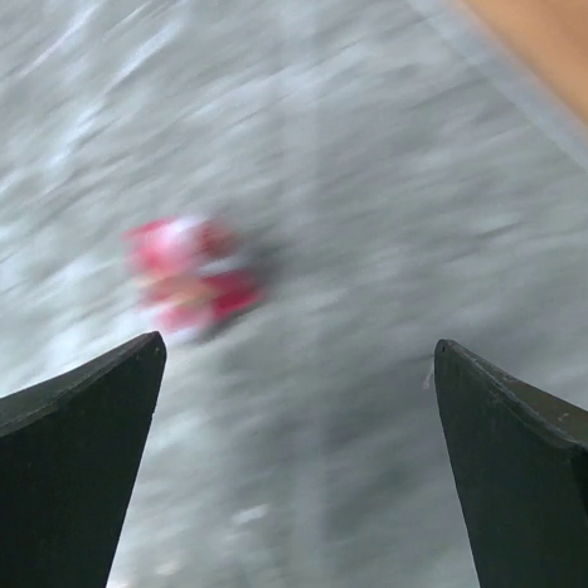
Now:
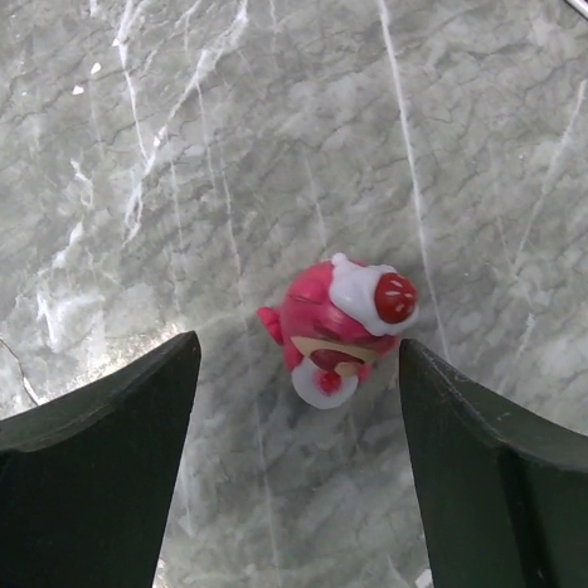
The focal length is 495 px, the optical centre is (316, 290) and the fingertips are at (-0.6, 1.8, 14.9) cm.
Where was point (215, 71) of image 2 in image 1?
[146, 63]
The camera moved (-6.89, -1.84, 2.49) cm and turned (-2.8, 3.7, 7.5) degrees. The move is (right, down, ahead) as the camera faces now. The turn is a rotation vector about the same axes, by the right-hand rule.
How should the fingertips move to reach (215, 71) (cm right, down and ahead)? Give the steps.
Match in image 1: (146, 63)
Lens distortion: small
Without the rotation = (146, 63) rotated by (2.8, -3.7, -7.5) degrees = (73, 54)
Shift in x = 73 - 215 = -142 px
Pixels from centre = 73 - 316 = -243 px
Depth = (focal length · move right - pixels from centre · move ahead) / shift = (495 · (-6.89) - (-243) · 2.49) / (-142) = (-3410.55 - (-605.07)) / (-142) = -2805.48 / (-142) = 19.8 cm
Right of the camera = (x - centre x) · depth / focal length = (215 - 316) · 19.8 / 495 = -4.0 cm
Down from the camera = (y - centre y) · depth / focal length = (71 - 290) · 19.8 / 495 = -8.8 cm
Offset = (right, down, depth) - fingertips = (-4.0, -8.8, 19.8) - (-0.6, 1.8, 14.9) = (-3.4, -10.6, 4.9) cm
Between the fingers? no
